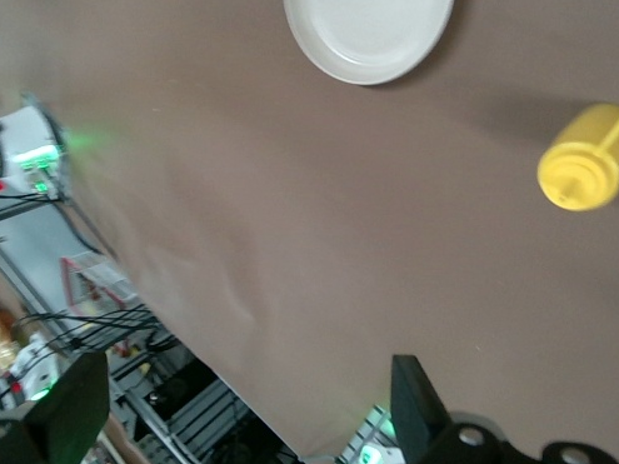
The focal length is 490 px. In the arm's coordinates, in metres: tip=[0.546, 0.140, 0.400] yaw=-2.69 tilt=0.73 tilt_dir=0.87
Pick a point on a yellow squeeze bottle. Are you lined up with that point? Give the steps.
Yellow squeeze bottle: at (584, 165)
Spot straight below the gripper: (539, 123)
Gap right in the picture ≈ 0.058 m
Gap up in the picture ≈ 0.013 m, ignoring height (the point only appears below the landing spot because of the viewpoint)
Picture right, in the arm's axes = (cos(yaw), sin(yaw)) = (cos(-2.69), sin(-2.69)) = (-0.900, -0.436)
Picture up, in the arm's axes = (-sin(yaw), cos(yaw)) = (0.436, -0.900)
Move = gap right × picture right + gap up × picture up = 0.058 × (-0.900, -0.436) + 0.013 × (0.436, -0.900) = (-0.047, -0.037) m
Goal = tip + move = (0.546, 0.140) + (-0.047, -0.037) = (0.499, 0.103) m
Length of the move = √((-0.047)² + (-0.037)²) = 0.060 m
Lined up (within 0.02 m)? 0.060 ≥ 0.02, so no
